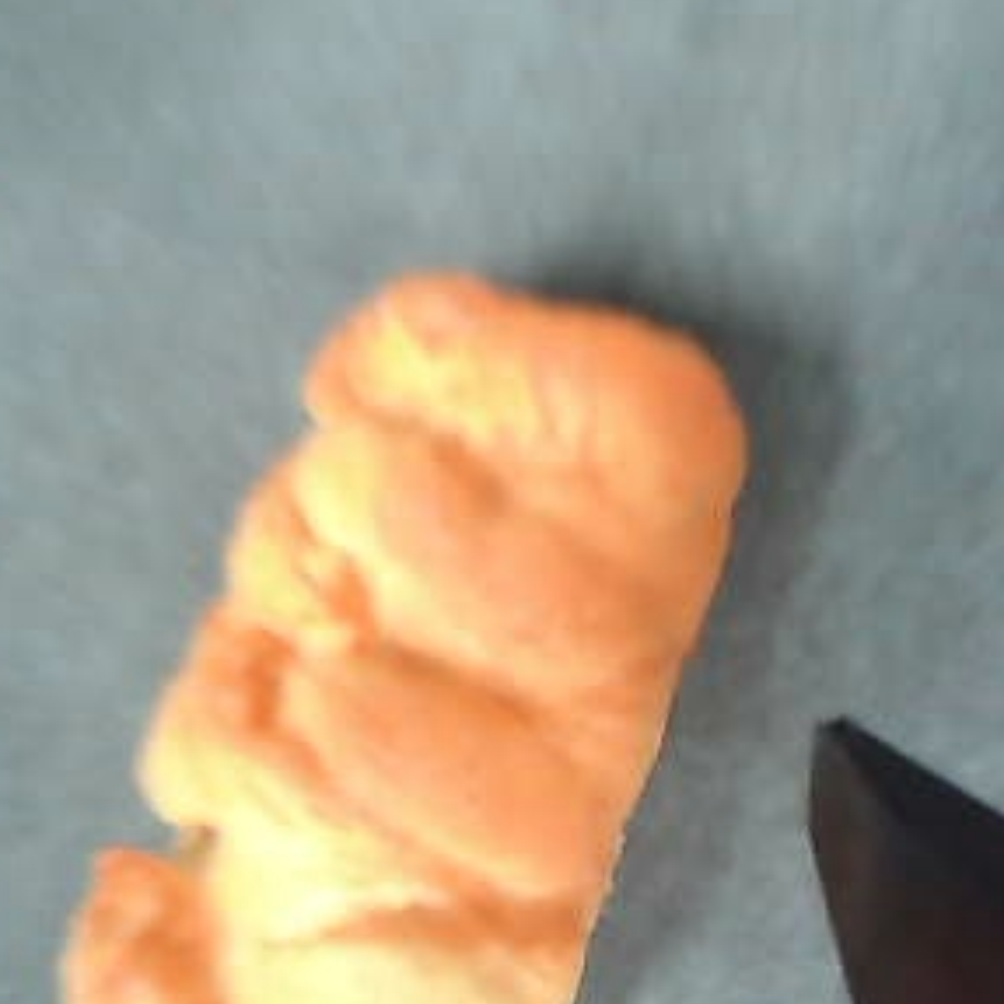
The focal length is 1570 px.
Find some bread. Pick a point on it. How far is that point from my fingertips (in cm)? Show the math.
Where the fingertips would meet: at (330, 779), depth ≈ 12.3 cm
Bread: at (411, 718), depth ≈ 17.7 cm
Forward = object depth - fingertip depth = 17.7 - 12.3 = 5.4 cm
Right of the fingertips ≈ 0.9 cm
Down from the fingertips ≈ 0.6 cm
Total distance = sqrt(forward^2 + right^2 + down^2) = sqrt(5.4^2 + 0.9^2 + 0.6^2) = 5.5 cm
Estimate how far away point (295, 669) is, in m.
0.187
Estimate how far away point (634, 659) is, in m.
0.178
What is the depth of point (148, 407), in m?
0.237
